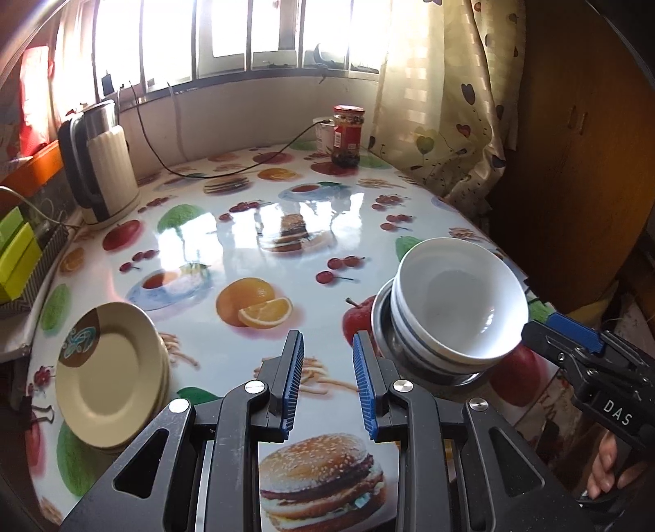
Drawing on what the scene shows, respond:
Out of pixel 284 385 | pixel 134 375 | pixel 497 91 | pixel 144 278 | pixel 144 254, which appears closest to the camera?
pixel 284 385

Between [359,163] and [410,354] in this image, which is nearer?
[410,354]

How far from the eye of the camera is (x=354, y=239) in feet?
1.103

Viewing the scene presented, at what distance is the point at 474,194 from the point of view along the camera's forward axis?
578 millimetres

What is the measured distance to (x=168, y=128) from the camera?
18.49 inches

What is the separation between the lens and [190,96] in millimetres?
443

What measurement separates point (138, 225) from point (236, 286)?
0.850ft

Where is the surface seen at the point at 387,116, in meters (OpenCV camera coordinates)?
(0.167, -0.429, 0.571)

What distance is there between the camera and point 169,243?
315 mm

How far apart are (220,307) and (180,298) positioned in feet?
0.179

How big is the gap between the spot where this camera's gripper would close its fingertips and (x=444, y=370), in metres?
0.088

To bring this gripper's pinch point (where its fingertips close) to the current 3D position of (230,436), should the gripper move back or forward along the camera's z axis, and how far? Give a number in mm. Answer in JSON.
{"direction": "back", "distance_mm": 78}

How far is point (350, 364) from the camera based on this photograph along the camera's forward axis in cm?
21.3

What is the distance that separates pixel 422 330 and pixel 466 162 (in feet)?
2.212

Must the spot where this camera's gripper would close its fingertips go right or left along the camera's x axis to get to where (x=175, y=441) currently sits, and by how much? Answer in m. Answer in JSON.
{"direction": "left", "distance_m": 0.040}

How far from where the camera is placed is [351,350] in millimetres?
223

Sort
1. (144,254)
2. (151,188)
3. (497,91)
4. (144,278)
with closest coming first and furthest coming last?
(144,278) < (144,254) < (151,188) < (497,91)

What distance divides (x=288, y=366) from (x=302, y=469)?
0.125 metres

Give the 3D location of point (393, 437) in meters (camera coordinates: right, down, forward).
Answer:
(0.021, 0.051, 0.065)

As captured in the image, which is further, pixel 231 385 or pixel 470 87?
pixel 470 87

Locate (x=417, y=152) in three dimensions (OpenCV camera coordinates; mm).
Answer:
(243, -325, 580)

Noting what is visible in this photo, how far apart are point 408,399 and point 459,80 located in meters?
0.757

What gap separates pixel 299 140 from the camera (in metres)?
0.653

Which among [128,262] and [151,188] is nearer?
[128,262]

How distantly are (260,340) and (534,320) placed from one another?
0.740 ft

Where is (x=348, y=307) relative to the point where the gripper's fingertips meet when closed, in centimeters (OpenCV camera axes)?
(2.4, -0.1, 12.6)

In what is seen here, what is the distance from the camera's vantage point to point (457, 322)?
0.190 metres
